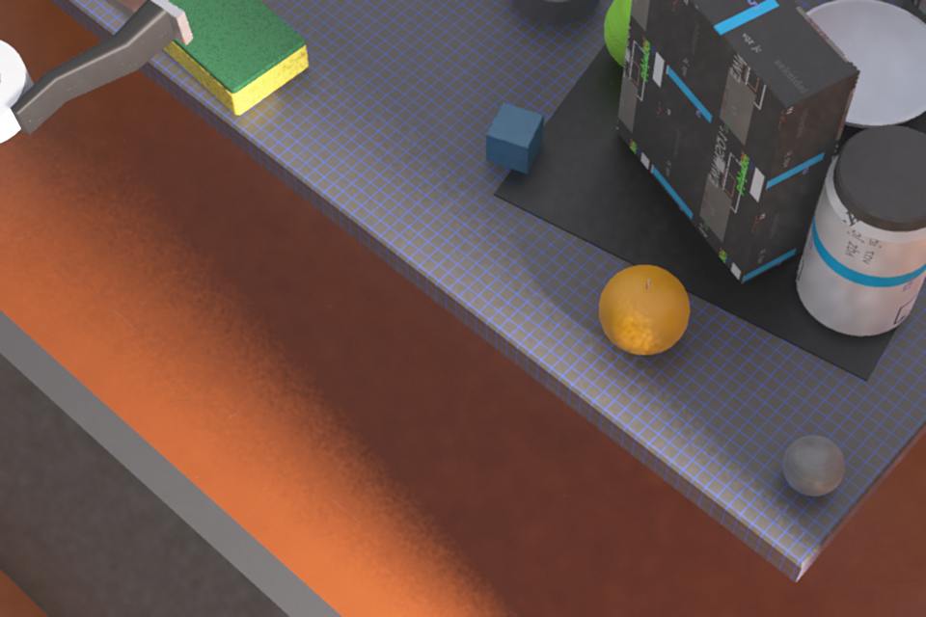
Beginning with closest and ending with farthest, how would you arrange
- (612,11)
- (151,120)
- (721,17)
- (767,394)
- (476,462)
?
(721,17) < (767,394) < (612,11) < (476,462) < (151,120)

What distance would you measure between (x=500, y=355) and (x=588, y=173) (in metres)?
0.796

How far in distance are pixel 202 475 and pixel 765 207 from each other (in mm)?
1010

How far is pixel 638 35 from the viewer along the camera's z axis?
118.4 cm

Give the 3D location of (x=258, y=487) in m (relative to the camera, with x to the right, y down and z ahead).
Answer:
(-0.239, 0.209, 1.962)

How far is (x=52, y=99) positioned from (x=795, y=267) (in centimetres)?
58.6

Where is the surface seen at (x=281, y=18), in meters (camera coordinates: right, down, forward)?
(-0.143, -0.228, 1.317)

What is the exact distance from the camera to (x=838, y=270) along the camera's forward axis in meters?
1.139

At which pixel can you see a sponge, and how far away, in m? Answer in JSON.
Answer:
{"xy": [238, 50], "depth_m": 1.300}

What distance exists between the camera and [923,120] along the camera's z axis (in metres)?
1.299

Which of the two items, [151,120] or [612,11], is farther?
[151,120]

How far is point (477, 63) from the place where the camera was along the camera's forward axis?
4.376 ft

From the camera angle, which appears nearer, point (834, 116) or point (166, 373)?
point (834, 116)

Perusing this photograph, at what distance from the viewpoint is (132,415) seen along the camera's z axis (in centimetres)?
201.2

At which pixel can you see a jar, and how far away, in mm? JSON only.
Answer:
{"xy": [868, 233], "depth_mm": 1092}

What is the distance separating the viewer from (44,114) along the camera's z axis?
87.2 centimetres

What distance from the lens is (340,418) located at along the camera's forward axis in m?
2.009

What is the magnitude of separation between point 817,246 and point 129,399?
1.098 m

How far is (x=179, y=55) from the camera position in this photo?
1.320 meters
